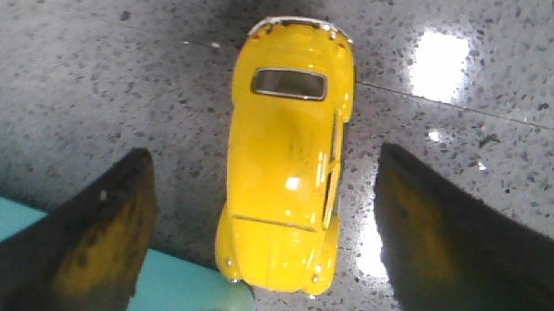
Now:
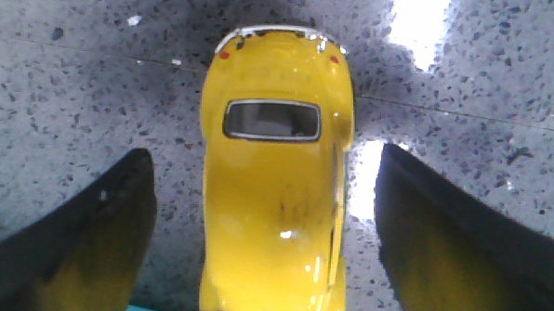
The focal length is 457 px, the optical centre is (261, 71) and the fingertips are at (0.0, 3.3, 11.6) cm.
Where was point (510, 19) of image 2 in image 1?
[485, 28]
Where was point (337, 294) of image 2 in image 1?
[329, 245]
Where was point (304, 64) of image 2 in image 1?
[318, 46]
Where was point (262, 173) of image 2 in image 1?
[278, 121]
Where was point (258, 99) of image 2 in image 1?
[280, 68]
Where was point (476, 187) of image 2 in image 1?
[452, 166]
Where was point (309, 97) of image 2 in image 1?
[319, 69]
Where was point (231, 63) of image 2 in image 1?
[261, 42]
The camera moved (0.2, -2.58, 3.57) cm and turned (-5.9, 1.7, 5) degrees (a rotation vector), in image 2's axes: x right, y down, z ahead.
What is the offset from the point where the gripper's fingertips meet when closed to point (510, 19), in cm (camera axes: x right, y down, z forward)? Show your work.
Match in image 1: (485, 28)
Lens distortion: small
With the camera's turn undone = (485, 28) rotated by (5.9, -1.7, -5) degrees = (465, -38)
Disparity in y = -38 - 19 = -57 px
Pixels from centre = -38 - 71 = -109 px
Depth = (focal length · move down - pixels from centre · move ahead) / disparity = (457 · (-2.58) - (-109) · 3.57) / (-57) = (-1179.06 - (-389.13)) / (-57) = -789.93 / (-57) = 13.9 cm
Right of the camera = (x - centre x) · depth / focal length = (510 - 261) · 13.9 / 457 = 7.6 cm
Down from the camera = (y - centre y) · depth / focal length = (19 - 71) · 13.9 / 457 = -1.6 cm
From the fingertips = (right, down, depth) - fingertips = (7.6, -1.6, 13.9) - (0.0, 3.3, 11.6) = (7.6, -4.9, 2.3) cm
Would closing now pinch that exact spot? no
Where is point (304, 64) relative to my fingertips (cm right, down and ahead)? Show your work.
Match in image 1: (318, 46)
Lens distortion: small
With the camera's turn undone = (318, 46) rotated by (5.9, -1.7, -5) degrees = (300, -6)
Disparity in y = -6 - 64 = -70 px
Pixels from centre = -6 - 71 = -77 px
Depth = (focal length · move down - pixels from centre · move ahead) / disparity = (457 · (-2.58) - (-77) · 3.57) / (-70) = (-1179.06 - (-274.89)) / (-70) = -904.17 / (-70) = 12.9 cm
Right of the camera = (x - centre x) · depth / focal length = (304 - 261) · 12.9 / 457 = 1.2 cm
Down from the camera = (y - centre y) · depth / focal length = (64 - 71) · 12.9 / 457 = -0.2 cm
From the fingertips = (right, down, depth) - fingertips = (1.2, -0.2, 12.9) - (0.0, 3.3, 11.6) = (1.2, -3.5, 1.3) cm
Would closing now pinch that exact spot? no
